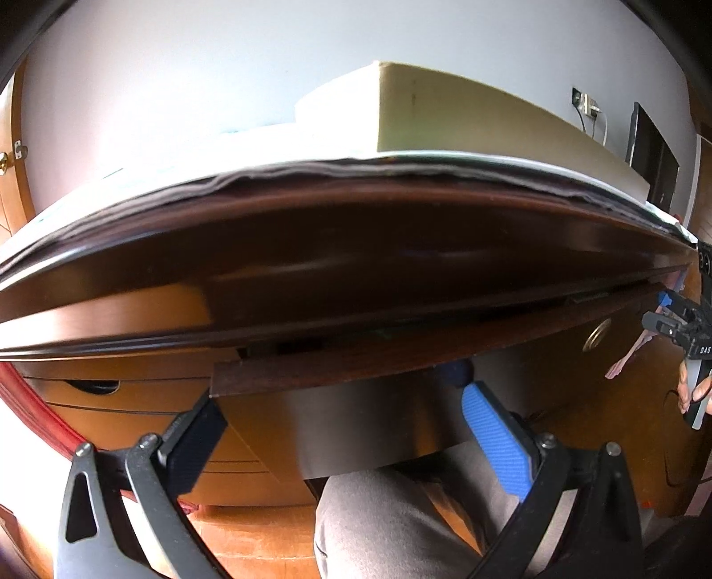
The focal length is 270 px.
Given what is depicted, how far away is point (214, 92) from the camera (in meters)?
0.398

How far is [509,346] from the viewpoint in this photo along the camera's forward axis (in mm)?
93

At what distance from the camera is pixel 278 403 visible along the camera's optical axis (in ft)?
0.288

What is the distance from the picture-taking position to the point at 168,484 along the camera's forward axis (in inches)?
1.87

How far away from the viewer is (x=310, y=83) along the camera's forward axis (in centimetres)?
43.2

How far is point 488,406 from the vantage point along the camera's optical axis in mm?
82

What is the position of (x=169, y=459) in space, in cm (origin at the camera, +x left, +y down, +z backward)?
(4.9, 4.3, -5.5)

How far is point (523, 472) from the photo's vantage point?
0.052m

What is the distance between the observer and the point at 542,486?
0.137 feet

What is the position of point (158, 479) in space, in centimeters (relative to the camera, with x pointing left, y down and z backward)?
(4.7, 4.3, -4.5)

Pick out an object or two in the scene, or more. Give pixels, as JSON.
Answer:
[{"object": "desk", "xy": [356, 232]}, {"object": "drawer", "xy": [444, 352]}]
